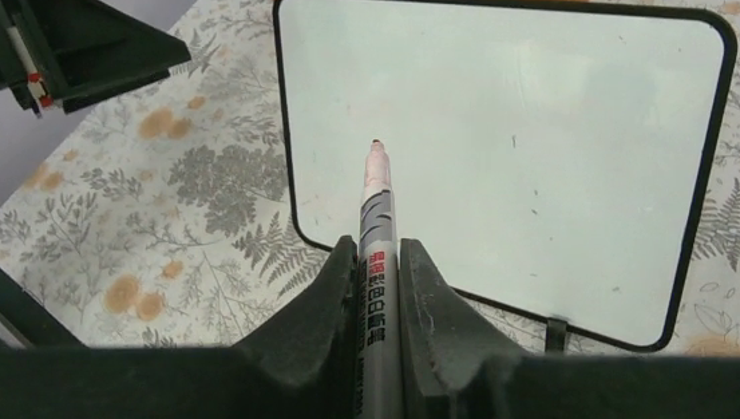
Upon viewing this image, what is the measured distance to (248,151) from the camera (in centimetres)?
61.1

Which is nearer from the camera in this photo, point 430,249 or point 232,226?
point 430,249

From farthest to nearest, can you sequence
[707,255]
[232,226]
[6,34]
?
1. [232,226]
2. [707,255]
3. [6,34]

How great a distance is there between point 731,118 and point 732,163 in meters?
0.045

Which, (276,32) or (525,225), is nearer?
(525,225)

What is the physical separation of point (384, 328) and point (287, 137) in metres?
0.366

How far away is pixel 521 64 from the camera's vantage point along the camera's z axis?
1.083 ft

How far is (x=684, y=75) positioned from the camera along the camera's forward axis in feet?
0.933

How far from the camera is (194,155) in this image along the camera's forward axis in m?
0.634

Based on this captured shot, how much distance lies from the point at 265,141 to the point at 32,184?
0.312 metres

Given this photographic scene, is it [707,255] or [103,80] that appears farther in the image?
[707,255]

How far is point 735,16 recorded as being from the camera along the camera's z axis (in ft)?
1.646

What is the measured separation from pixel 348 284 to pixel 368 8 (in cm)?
29.7

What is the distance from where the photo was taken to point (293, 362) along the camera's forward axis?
2.94 inches

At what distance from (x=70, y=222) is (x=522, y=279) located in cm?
50.2

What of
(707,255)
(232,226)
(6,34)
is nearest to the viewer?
(6,34)

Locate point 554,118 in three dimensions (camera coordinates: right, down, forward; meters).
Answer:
(0.108, -0.053, 0.333)

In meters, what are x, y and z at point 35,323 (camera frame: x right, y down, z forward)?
(-0.332, 0.112, 0.585)

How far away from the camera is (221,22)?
0.753 metres

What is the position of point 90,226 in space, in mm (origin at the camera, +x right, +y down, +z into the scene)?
(-301, 18, 630)

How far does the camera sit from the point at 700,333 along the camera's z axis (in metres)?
0.384

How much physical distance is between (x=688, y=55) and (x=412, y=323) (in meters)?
0.259

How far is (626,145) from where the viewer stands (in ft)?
1.034
